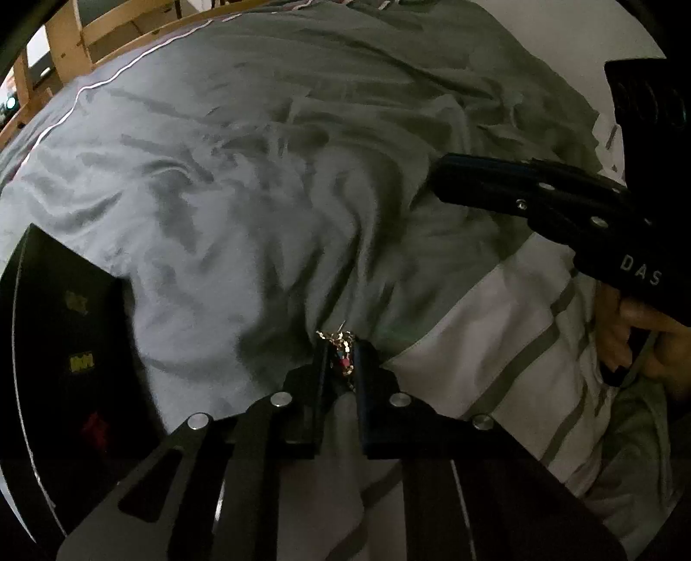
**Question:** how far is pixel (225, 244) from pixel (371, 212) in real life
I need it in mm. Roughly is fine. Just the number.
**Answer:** 74

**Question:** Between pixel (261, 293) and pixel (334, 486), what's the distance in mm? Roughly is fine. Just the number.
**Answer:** 83

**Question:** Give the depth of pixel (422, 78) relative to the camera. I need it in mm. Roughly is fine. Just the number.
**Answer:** 196

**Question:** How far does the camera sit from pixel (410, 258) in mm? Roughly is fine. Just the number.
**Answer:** 129

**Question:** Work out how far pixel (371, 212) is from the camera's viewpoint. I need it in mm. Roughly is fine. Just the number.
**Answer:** 135

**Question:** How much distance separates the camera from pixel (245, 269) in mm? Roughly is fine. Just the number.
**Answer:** 107

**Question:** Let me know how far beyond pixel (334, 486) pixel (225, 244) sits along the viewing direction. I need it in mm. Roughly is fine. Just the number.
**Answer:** 28

